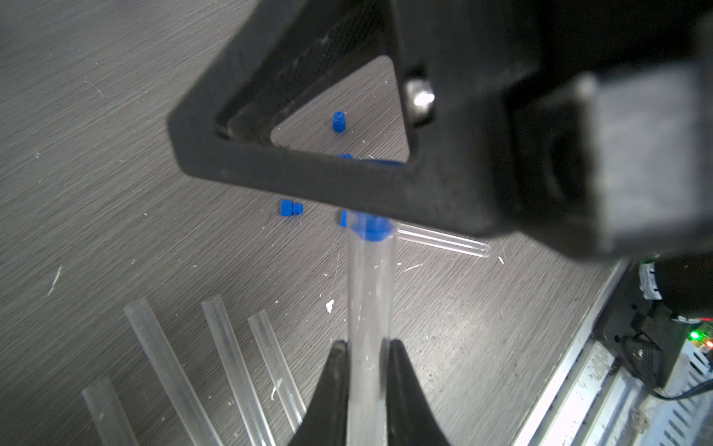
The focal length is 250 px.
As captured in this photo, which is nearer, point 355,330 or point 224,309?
point 355,330

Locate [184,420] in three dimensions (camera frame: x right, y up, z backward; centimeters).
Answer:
(-14.2, -15.5, -20.0)

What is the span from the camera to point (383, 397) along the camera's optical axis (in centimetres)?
8.8

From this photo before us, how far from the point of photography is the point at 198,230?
9.59 inches

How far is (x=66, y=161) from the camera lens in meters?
0.249

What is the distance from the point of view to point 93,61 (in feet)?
0.934

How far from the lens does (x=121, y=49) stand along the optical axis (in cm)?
29.3

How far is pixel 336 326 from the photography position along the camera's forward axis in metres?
0.232

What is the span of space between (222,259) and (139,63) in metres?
0.246

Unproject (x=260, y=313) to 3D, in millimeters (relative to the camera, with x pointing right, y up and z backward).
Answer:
(-90, -82, -226)

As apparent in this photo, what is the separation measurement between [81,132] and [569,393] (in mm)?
548

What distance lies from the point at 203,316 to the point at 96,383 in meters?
0.087

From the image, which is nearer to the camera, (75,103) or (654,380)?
(654,380)

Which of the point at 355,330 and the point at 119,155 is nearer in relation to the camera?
the point at 355,330

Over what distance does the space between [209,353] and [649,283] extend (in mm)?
438

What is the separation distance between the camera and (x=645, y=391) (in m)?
0.243

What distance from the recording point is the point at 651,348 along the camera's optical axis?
0.801ft

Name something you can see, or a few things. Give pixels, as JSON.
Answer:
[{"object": "blue stopper", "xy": [372, 230]}, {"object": "clear test tube", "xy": [370, 294]}]
